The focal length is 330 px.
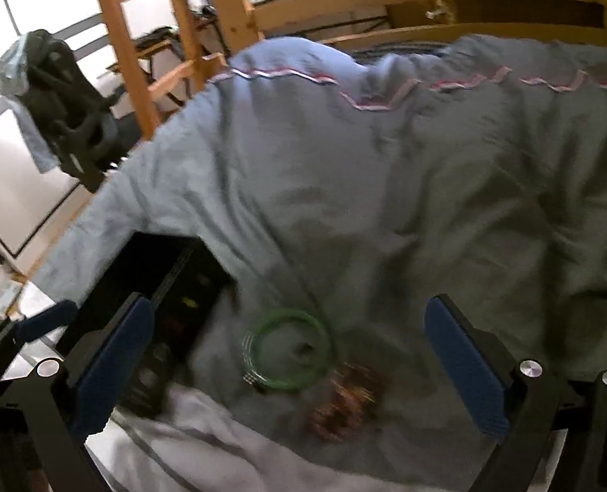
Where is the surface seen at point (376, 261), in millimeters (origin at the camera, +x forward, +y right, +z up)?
(264, 58, -13)

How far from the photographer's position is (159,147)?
1.589ft

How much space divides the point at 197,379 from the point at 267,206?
0.641ft

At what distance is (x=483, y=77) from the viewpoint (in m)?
0.41

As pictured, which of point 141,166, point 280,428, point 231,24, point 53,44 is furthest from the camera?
point 53,44

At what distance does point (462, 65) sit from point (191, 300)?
1.749 ft

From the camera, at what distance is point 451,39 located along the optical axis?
2.119 ft

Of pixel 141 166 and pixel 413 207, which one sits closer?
pixel 413 207

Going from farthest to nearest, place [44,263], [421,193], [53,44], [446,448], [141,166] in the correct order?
1. [53,44]
2. [141,166]
3. [44,263]
4. [421,193]
5. [446,448]

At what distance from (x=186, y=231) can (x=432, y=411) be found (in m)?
0.35

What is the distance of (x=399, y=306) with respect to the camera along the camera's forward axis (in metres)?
0.26

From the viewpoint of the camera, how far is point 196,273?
0.998 feet

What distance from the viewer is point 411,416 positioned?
0.688 ft

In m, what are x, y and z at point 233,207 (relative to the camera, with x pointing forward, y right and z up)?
(0.396, -0.084, 0.045)

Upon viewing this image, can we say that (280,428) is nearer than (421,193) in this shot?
Yes

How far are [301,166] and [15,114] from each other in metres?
1.42

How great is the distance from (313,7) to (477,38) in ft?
1.42

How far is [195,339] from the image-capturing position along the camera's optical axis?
296mm

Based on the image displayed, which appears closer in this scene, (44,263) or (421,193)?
(421,193)

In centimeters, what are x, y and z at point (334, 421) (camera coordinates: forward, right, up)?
(22.7, 2.4, -13.3)

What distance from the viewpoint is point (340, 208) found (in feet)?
1.04

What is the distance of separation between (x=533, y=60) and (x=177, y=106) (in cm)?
244.9

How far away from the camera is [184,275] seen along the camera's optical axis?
290 mm
